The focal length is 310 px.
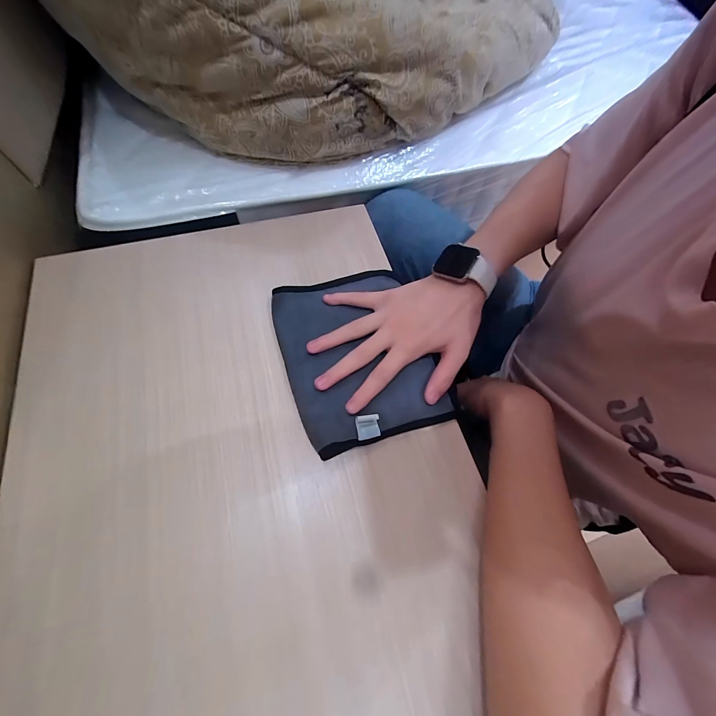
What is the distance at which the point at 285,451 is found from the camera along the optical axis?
0.280 meters

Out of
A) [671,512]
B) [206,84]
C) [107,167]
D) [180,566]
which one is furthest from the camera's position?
[107,167]

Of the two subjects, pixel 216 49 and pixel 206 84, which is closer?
pixel 216 49

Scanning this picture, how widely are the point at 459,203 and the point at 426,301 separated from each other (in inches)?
14.23

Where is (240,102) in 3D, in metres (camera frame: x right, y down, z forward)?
(-0.149, -0.323, 0.397)

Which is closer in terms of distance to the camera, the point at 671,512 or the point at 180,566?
the point at 671,512

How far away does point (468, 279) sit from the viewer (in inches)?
11.79

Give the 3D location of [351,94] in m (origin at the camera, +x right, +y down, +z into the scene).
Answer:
(-0.008, -0.342, 0.406)

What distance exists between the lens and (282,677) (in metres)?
0.220

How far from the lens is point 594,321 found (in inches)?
10.12

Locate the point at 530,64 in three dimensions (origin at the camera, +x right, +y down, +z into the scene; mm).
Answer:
(309, -526, 562)

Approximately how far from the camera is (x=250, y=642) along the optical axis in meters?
0.228

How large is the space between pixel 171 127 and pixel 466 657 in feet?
2.405

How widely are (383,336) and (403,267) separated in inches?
6.78

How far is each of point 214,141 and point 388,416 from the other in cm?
44.5

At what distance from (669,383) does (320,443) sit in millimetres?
254

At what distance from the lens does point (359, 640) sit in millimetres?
231

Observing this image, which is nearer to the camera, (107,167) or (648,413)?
(648,413)

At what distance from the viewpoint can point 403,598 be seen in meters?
0.244

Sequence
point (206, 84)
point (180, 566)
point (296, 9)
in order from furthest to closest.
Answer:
point (206, 84) > point (296, 9) > point (180, 566)

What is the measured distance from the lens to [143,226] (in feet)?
1.375

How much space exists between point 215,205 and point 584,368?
48.3 cm

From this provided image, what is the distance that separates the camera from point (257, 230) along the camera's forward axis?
39.6 cm
